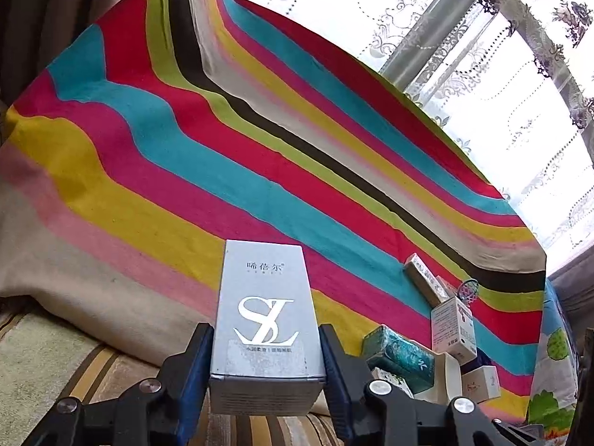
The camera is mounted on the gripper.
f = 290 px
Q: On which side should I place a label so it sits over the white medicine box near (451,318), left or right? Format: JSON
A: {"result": "right"}
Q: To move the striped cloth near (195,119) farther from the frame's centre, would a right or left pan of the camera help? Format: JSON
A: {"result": "right"}
